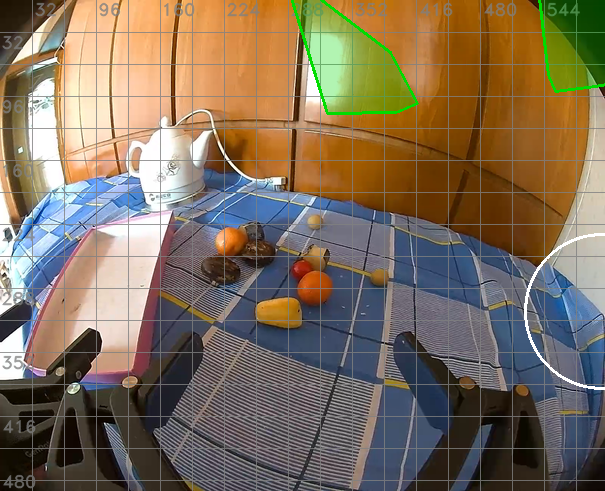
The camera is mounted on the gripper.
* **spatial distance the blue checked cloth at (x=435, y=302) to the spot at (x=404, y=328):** 0.075 metres.
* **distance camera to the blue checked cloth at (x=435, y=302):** 0.277 metres.
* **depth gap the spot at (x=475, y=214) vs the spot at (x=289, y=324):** 0.192 metres.
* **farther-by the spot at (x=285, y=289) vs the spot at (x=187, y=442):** 0.153 metres.
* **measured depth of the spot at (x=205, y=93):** 0.445 metres.
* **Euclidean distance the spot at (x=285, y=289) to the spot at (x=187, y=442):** 0.202 metres.
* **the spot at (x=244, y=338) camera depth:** 0.219 metres.
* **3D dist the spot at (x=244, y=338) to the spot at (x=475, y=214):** 0.543 metres.
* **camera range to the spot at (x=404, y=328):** 0.245 metres.
